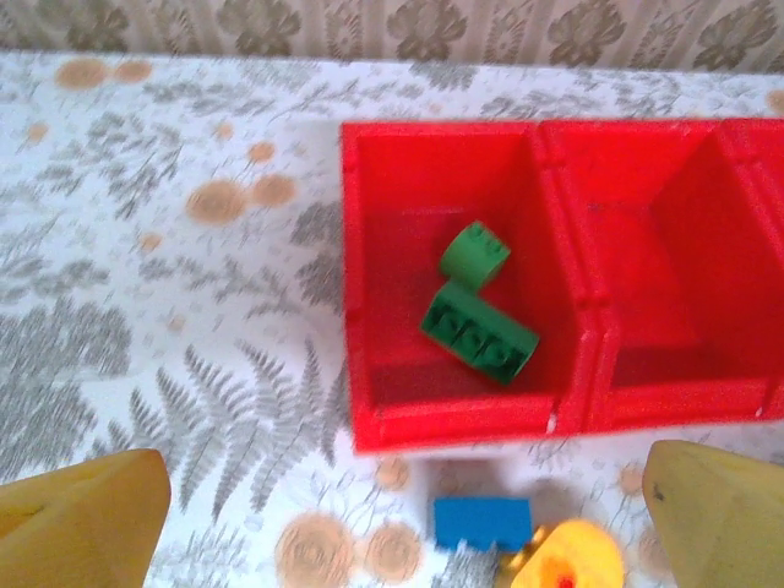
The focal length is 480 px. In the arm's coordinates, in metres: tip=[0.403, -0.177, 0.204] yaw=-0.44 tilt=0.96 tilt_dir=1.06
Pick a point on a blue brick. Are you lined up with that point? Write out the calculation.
Blue brick: at (483, 521)
Where the gripper would land, going straight down: (373, 525)
Gap right in the picture ≈ 0.052 m
Gap up in the picture ≈ -0.001 m
Picture right, in the arm's axes = (cos(yaw), sin(yaw)) = (cos(-0.44), sin(-0.44)) = (0.905, -0.426)
Picture up, in the arm's axes = (-sin(yaw), cos(yaw)) = (0.426, 0.905)
Move = gap right * picture right + gap up * picture up = 0.052 * (0.905, -0.426) + (-0.001) * (0.426, 0.905) = (0.047, -0.023) m
Goal = tip + move = (0.403, -0.177) + (0.047, -0.023) = (0.450, -0.200) m
Distance to move = sqrt(0.047^2 + (-0.023)^2) = 0.052 m
Lined up (within 0.02 m)? 0.052 >= 0.02, so no
